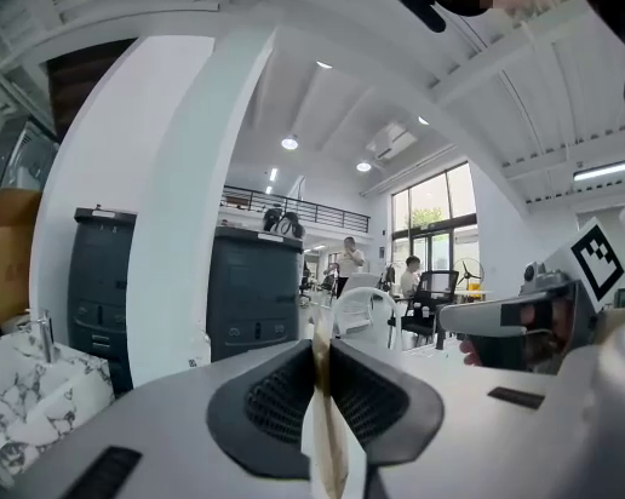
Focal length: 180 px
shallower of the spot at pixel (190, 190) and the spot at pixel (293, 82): spot at pixel (190, 190)
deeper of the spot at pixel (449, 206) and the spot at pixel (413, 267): spot at pixel (449, 206)
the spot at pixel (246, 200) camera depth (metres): 6.11
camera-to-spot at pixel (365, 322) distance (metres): 1.57
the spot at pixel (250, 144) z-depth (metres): 5.59
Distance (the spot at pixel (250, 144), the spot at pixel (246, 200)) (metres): 1.92
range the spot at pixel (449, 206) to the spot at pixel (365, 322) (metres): 5.13
